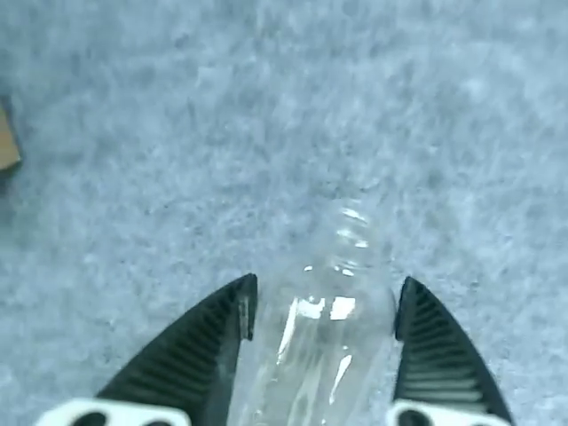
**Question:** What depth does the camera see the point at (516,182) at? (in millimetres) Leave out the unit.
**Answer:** 122

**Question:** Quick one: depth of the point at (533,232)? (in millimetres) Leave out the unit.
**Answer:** 129

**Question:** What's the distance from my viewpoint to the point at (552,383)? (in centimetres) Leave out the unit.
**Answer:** 15

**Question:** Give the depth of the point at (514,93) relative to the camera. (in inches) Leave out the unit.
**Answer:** 4

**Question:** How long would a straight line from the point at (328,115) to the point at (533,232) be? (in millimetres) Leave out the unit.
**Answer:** 76

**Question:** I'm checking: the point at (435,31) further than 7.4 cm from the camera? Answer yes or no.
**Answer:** yes

